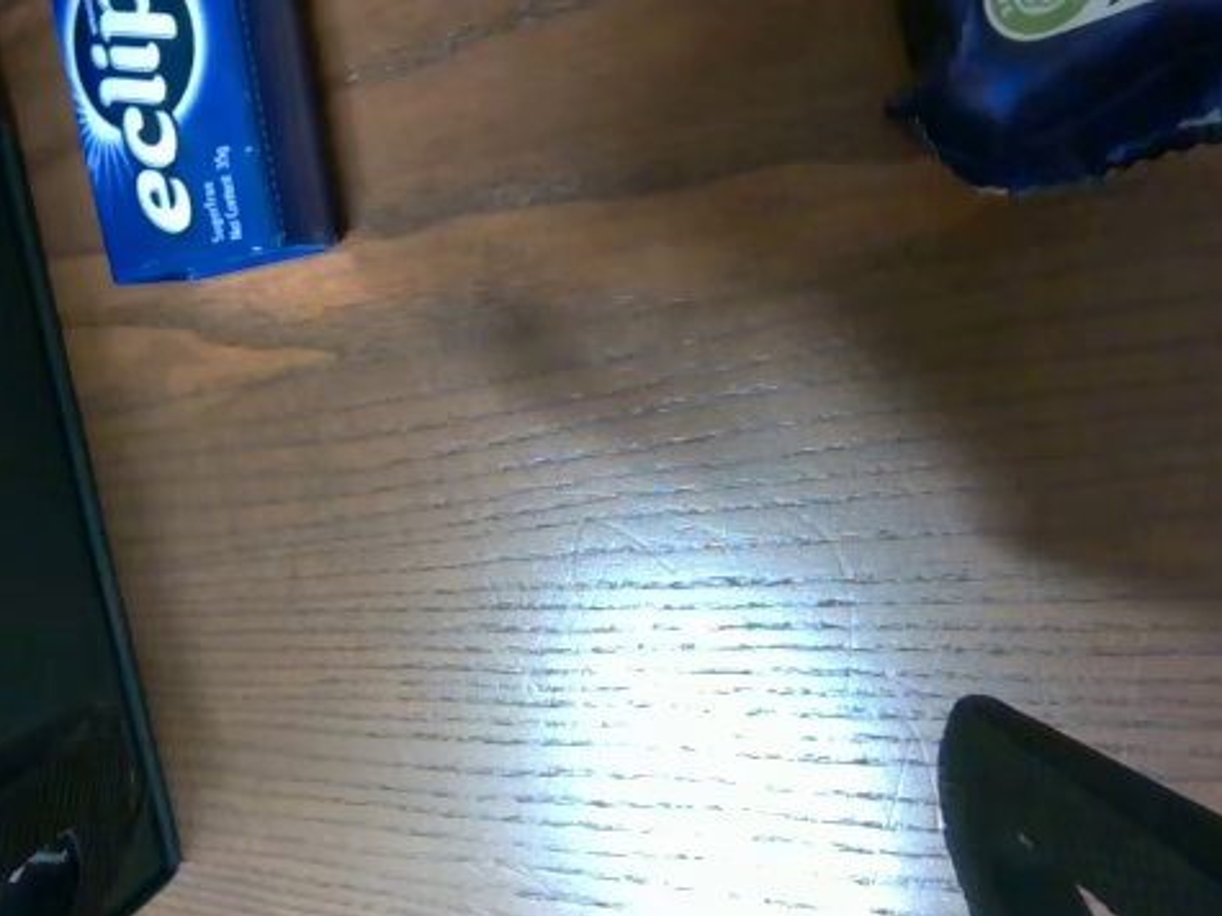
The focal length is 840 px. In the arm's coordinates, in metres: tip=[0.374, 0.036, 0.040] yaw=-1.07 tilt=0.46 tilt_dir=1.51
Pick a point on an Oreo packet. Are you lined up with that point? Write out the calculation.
Oreo packet: at (1071, 88)
Spot straight below the gripper: (642, 610)
Error right in the picture ≈ 0.051 m
Error up in the picture ≈ 0.075 m
Picture right, in the arm's axes = (cos(yaw), sin(yaw)) = (cos(-1.07), sin(-1.07)) = (0.480, -0.877)
Picture up, in the arm's axes = (-sin(yaw), cos(yaw)) = (0.877, 0.480)
Move = error right × picture right + error up × picture up = 0.051 × (0.480, -0.877) + 0.075 × (0.877, 0.480) = (0.090, -0.009) m
Goal = tip + move = (0.374, 0.036) + (0.090, -0.009) = (0.464, 0.027) m
Distance to move = √(0.090² + (-0.009)²) = 0.090 m
Lined up (within 0.02 m)? 0.090 ≥ 0.02, so no
